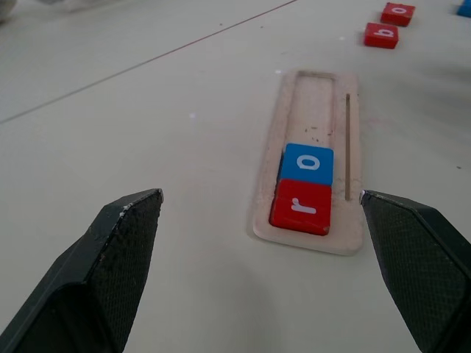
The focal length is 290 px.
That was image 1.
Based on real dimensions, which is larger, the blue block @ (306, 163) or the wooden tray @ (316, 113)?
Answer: wooden tray
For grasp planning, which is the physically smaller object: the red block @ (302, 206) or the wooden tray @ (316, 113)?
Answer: red block
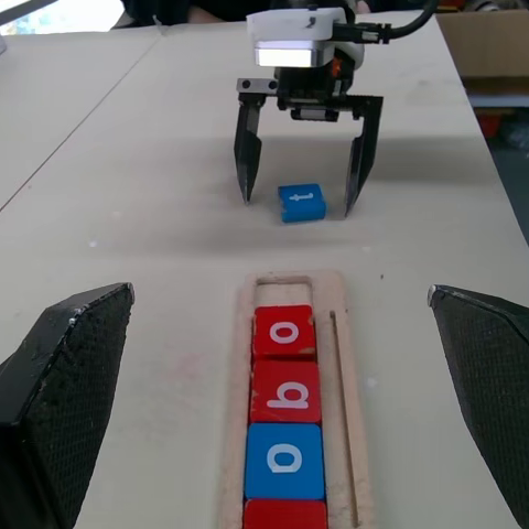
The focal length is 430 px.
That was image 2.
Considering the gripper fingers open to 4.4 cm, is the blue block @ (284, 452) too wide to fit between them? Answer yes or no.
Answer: no
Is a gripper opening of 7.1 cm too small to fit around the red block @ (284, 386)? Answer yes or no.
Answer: no
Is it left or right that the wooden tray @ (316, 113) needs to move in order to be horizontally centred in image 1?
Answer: left
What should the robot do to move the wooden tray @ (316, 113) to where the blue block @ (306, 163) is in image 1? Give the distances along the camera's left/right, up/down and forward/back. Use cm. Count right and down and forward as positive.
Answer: (-1.7, 4.0, -3.9)
